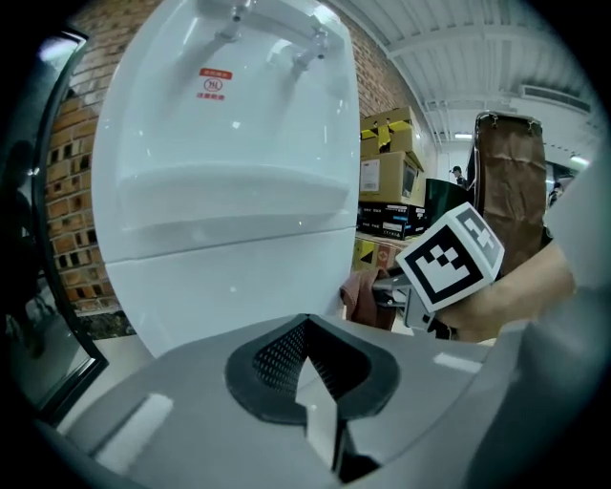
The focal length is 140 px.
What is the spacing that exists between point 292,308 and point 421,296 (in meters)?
0.14

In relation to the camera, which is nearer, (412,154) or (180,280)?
(180,280)

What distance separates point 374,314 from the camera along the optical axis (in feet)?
0.59

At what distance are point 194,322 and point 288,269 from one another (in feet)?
0.36

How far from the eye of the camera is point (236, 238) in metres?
0.11

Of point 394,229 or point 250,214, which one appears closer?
point 250,214

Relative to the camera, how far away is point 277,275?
0.15 meters

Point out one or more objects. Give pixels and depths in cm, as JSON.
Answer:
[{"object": "cloth", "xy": [363, 298], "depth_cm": 18.9}]

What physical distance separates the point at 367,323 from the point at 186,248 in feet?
0.77

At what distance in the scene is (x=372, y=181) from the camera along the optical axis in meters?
0.61

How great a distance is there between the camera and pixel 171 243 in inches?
3.26

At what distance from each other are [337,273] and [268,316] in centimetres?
11.9

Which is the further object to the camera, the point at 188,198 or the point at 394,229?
the point at 394,229

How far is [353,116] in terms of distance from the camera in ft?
0.56

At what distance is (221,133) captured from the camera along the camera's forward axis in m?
0.11

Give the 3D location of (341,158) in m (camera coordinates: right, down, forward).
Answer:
(0.054, -0.124, 0.186)

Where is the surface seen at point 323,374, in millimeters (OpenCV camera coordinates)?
(13, 92, 80)

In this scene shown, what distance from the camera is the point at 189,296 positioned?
0.323 feet
